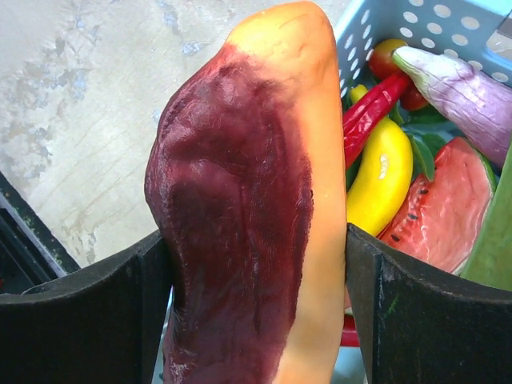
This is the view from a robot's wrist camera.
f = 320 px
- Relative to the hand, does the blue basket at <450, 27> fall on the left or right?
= right
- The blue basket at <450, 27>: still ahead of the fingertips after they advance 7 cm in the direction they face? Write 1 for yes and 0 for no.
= 1
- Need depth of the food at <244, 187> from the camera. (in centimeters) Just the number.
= 11.2
